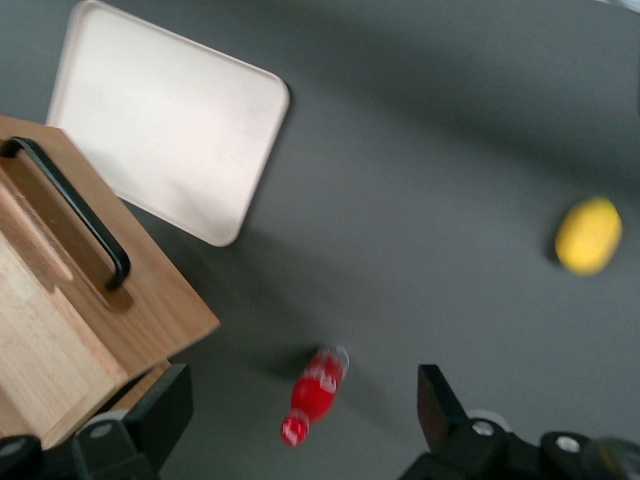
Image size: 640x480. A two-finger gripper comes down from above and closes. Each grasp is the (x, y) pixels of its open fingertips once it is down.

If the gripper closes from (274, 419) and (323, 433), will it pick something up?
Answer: Yes

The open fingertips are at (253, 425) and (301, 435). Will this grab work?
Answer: No

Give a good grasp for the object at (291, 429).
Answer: [[282, 404], [320, 425]]

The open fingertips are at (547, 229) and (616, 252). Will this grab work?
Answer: Yes

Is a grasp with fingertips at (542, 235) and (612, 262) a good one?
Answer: Yes

